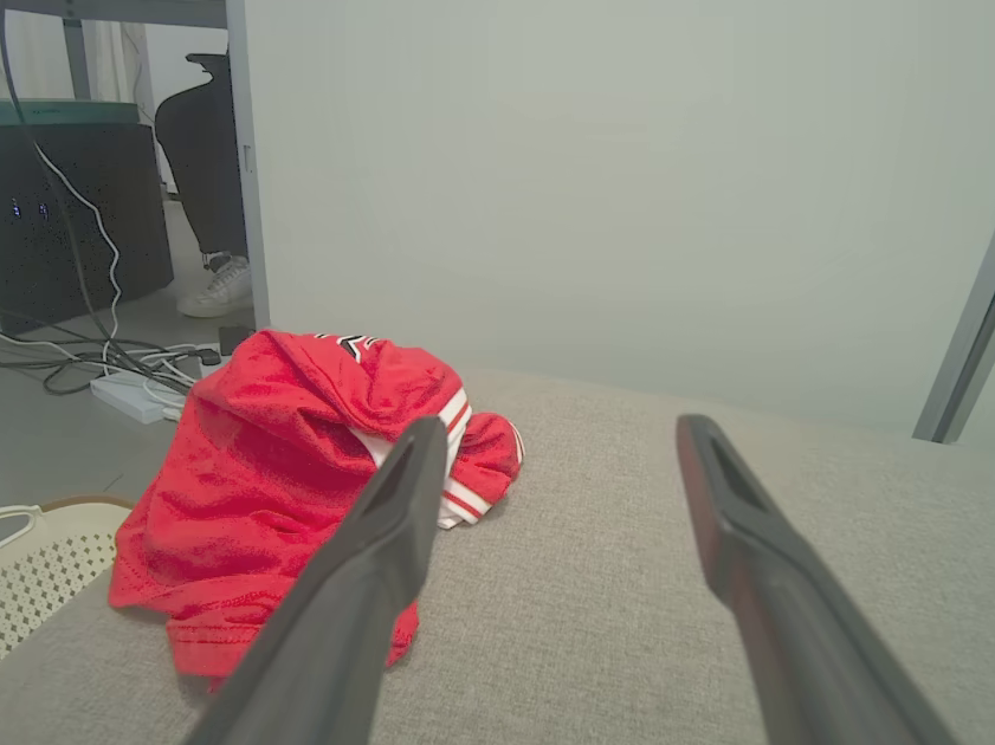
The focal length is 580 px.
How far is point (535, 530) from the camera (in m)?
0.322
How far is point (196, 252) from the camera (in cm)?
208.5
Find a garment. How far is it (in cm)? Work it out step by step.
Pixel: (196, 114)
Endpoints: (191, 89), (208, 253)
Span in pixels = √((208 − 191)² + (253 − 89)²) = 165 px
Real span ≈ 41.6 cm
Distance = focal length × real span ÷ span in pixels = 580 × 41.6 ÷ 165 = 146.2 cm
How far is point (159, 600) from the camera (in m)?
0.250
